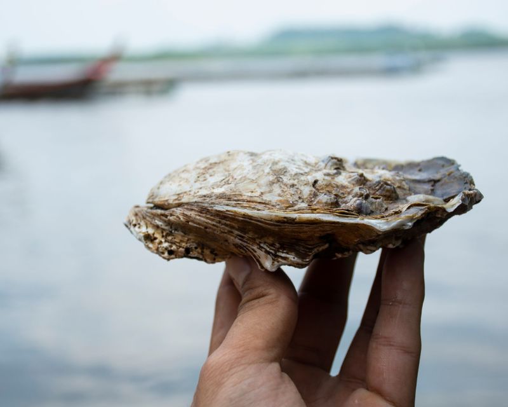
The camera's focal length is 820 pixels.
The true length of the large oyster, not its pixel size, is 5.4 inches.
The camera depth at the large oyster is 12.1 inches.
